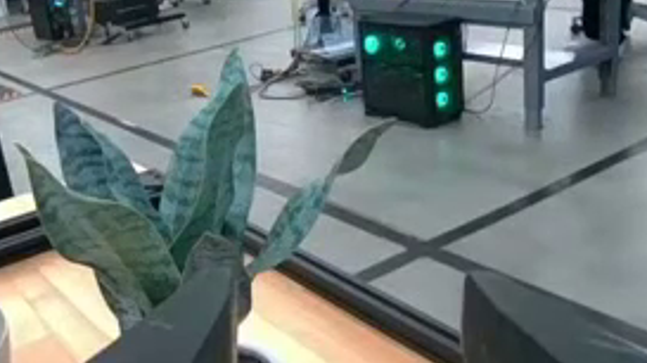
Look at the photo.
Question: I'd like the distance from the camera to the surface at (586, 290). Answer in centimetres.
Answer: 231.0 cm

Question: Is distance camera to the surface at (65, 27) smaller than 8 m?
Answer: Yes

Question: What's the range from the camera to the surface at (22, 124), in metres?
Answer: 3.851 m

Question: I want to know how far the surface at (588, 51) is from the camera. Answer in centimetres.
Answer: 363.9 cm

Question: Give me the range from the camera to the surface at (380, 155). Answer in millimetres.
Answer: 3417 mm

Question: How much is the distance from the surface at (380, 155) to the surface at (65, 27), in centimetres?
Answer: 332.5 cm

